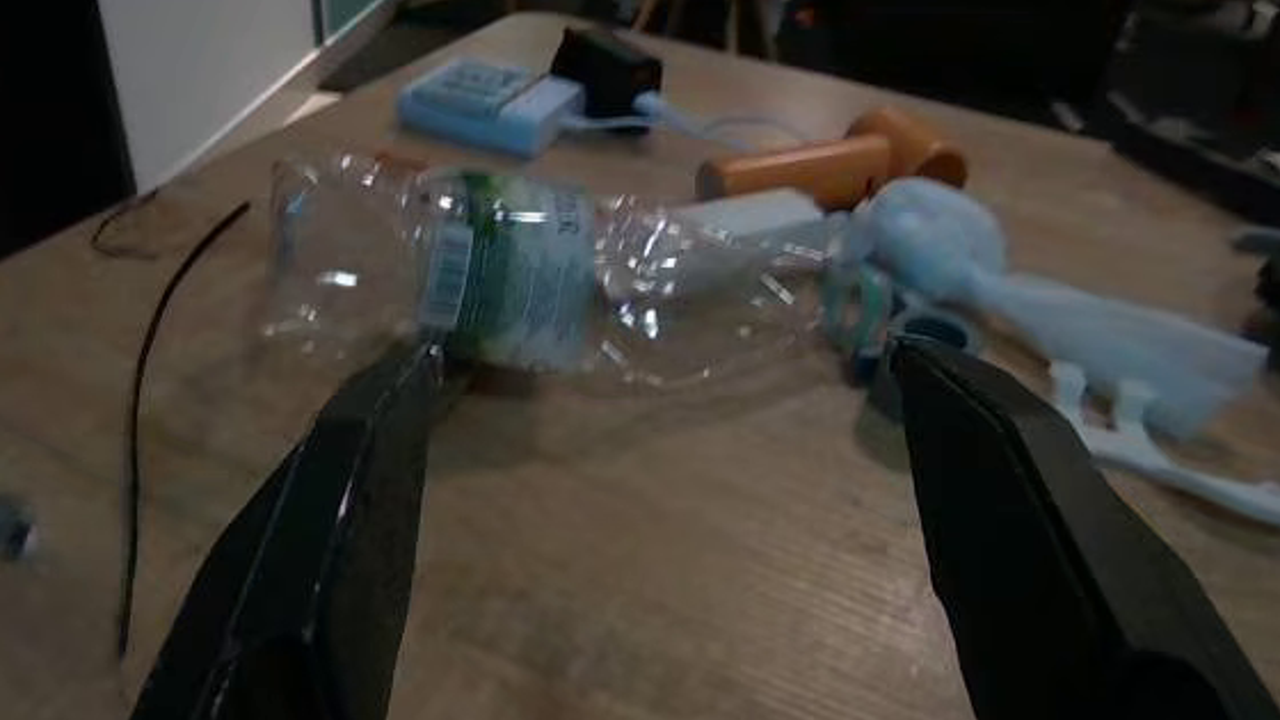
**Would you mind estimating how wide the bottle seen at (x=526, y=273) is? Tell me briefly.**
5.8 cm

